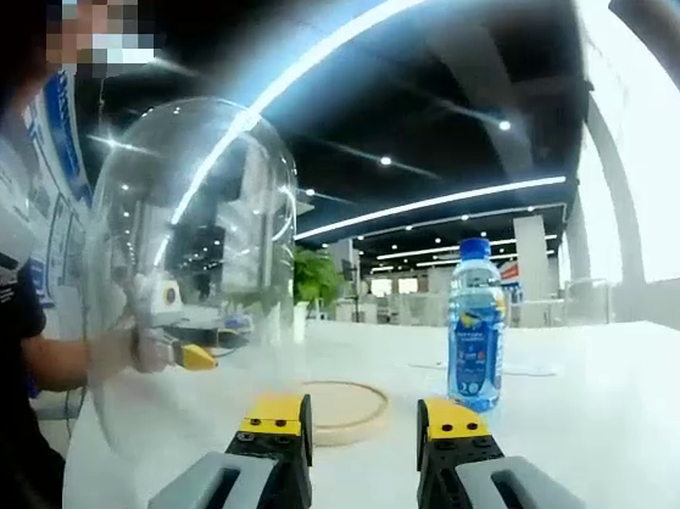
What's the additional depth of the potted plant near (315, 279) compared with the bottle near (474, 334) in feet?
The range offset of the potted plant near (315, 279) beyond the bottle near (474, 334) is 1.6 feet.

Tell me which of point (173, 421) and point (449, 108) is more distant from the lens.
In this photo, of point (173, 421) and point (449, 108), the more distant one is point (449, 108).

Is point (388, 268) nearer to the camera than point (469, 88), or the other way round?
Of point (469, 88) and point (388, 268), the one in front from the camera's view is point (469, 88).

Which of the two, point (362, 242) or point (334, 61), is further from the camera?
Between point (334, 61) and point (362, 242), the one that lies farther from the camera is point (362, 242).

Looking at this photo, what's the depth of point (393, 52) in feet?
Looking through the camera, point (393, 52) is about 5.5 feet away.

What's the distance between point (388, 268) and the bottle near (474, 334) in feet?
The actual distance between point (388, 268) and the bottle near (474, 334) is close to 15.9 feet.

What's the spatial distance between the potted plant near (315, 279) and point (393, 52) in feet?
A straight line from the potted plant near (315, 279) to point (393, 52) would be 6.9 feet long.

